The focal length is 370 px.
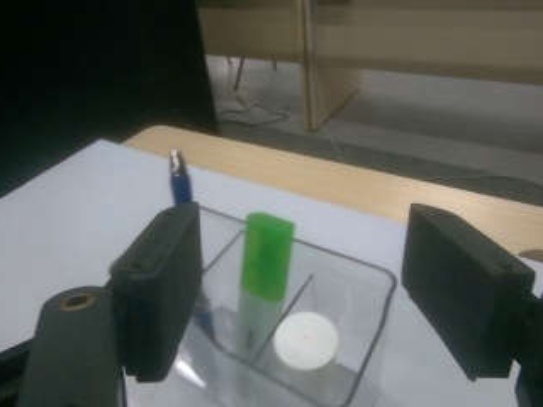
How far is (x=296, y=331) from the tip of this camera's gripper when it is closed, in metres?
0.065

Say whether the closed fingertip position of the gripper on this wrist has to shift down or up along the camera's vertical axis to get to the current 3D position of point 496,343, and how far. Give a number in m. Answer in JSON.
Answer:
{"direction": "down", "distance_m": 0.019}

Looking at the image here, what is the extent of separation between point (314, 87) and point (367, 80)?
735 mm

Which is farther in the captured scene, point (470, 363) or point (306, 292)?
point (306, 292)

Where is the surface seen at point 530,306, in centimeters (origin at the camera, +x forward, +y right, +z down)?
(6.6, 4.7, 1.9)

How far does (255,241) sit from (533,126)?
1.992m

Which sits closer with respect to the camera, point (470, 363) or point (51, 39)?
point (470, 363)

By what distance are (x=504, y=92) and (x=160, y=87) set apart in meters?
1.812

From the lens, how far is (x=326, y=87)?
5.940 feet

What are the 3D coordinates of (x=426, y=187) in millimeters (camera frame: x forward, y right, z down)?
(396, 166, -17)

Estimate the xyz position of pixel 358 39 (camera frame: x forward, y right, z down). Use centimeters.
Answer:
(151.0, 35.8, -67.2)

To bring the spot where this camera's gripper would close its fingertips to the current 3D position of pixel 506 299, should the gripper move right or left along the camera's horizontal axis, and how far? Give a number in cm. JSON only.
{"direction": "right", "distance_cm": 3.4}

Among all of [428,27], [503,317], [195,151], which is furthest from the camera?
[428,27]

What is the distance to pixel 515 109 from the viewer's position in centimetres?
183.8

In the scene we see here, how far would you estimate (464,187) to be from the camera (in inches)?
56.56

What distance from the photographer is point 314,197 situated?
405 millimetres

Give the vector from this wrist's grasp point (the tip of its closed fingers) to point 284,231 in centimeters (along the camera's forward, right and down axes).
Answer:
(5.9, -0.2, 0.6)

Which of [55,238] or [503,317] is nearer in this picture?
[503,317]

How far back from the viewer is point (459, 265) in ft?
0.247

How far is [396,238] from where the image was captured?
0.316 meters

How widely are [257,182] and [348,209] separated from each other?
0.426 ft

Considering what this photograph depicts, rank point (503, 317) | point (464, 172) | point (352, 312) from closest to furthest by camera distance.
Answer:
point (503, 317)
point (352, 312)
point (464, 172)

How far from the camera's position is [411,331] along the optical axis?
0.812 ft

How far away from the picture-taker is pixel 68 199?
0.421 metres

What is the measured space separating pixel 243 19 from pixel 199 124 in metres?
0.637

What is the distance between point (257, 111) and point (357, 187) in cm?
179.1

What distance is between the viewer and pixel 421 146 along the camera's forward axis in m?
1.680
